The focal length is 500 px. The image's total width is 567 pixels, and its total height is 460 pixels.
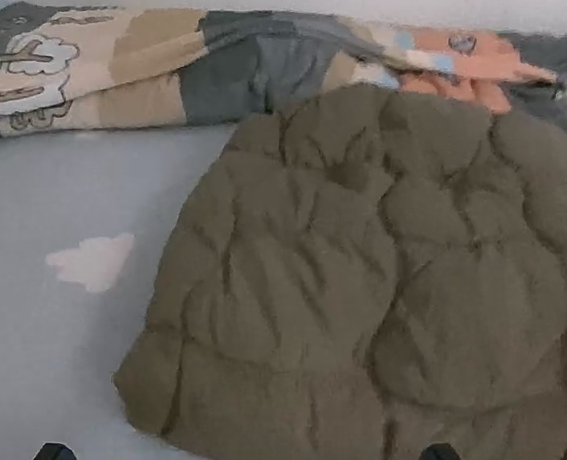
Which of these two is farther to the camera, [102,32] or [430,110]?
[102,32]

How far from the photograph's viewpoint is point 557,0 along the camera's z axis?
0.931m

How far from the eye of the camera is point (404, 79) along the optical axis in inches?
24.86

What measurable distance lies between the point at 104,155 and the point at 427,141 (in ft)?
1.291

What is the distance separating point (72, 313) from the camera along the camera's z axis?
1.136ft

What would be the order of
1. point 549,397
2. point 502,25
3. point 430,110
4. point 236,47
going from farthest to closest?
point 502,25, point 236,47, point 430,110, point 549,397

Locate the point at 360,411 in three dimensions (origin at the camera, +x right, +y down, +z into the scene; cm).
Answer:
(3.7, 8.4, 21.9)

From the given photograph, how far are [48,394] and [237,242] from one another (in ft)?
0.514

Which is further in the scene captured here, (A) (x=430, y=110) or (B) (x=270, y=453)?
(A) (x=430, y=110)

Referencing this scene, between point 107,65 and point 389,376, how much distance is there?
56.1 cm

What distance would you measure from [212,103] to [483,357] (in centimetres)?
50.6

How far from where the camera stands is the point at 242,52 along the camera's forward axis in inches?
24.35

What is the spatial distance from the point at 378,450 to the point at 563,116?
1.967ft

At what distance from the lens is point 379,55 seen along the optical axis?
25.16 inches

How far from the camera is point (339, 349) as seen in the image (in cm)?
23.9

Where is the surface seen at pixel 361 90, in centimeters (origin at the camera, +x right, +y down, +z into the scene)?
(6.4, -11.6, 39.5)

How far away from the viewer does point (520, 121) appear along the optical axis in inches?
15.01

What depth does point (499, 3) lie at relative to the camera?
961 mm

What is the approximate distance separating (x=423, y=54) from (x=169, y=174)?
1.299 ft

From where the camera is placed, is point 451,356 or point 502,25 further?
point 502,25

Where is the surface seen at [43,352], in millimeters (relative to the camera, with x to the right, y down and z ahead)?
(-168, 82, 312)

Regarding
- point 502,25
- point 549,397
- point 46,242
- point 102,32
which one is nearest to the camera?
point 549,397

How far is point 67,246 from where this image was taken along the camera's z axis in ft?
1.379
